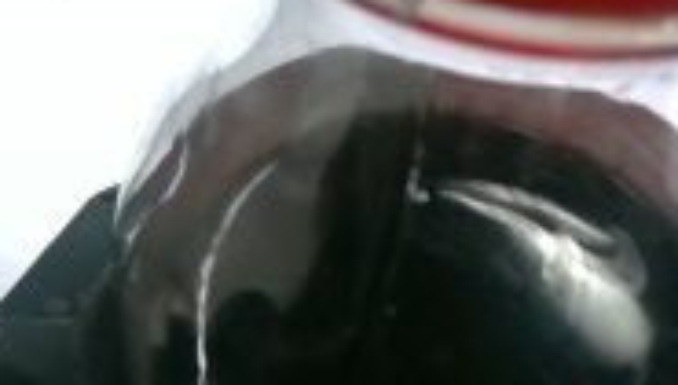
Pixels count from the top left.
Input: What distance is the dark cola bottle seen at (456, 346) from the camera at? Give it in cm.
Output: 7.0
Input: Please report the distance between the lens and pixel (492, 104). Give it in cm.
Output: 7.1
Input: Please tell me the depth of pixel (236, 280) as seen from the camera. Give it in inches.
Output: 2.9
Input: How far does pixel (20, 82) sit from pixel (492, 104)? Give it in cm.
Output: 23.8
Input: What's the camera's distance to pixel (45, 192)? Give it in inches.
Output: 9.7
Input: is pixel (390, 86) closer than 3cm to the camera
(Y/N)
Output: N
